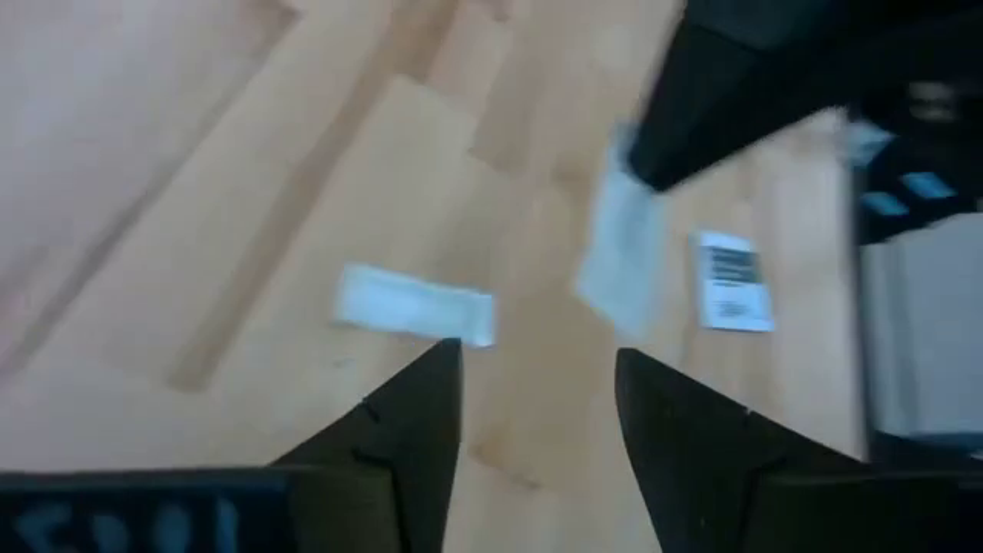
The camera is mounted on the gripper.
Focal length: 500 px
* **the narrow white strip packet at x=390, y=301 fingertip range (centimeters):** 9.2
